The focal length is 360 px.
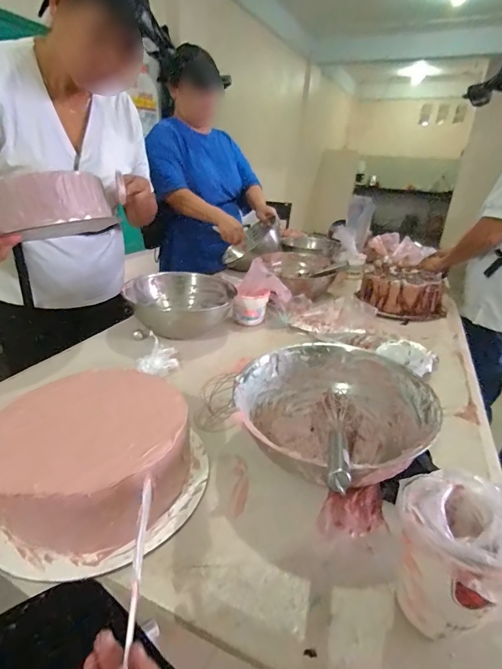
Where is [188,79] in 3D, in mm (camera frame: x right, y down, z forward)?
(-206, -840, 1187)

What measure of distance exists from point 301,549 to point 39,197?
596mm

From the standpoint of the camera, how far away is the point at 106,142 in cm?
84.6

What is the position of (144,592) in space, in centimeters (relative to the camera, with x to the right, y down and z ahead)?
(-9.6, 23.1, 32.3)

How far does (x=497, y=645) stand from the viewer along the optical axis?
0.289 metres

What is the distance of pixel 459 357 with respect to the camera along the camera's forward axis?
28.58 inches

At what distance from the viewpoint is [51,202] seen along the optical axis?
559 millimetres

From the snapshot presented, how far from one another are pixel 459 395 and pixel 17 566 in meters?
0.646

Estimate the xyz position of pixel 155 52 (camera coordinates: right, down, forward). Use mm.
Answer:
(-182, -539, 688)

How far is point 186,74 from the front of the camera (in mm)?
1176

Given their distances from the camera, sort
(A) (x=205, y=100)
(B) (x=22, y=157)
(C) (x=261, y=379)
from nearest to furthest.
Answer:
(C) (x=261, y=379) < (B) (x=22, y=157) < (A) (x=205, y=100)

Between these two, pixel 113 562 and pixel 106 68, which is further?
pixel 106 68

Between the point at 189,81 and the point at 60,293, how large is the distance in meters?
0.824

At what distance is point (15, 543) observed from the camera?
34.7 cm

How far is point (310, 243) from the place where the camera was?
1.409 metres

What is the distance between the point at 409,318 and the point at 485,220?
32.2 cm

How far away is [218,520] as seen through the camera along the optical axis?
384 millimetres

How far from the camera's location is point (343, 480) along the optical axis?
11.27 inches

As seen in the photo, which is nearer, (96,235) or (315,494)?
(315,494)

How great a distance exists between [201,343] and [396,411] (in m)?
0.414

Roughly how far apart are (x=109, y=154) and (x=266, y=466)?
796mm

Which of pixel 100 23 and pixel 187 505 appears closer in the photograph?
pixel 187 505

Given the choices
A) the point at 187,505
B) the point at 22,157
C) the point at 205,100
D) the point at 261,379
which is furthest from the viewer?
the point at 205,100
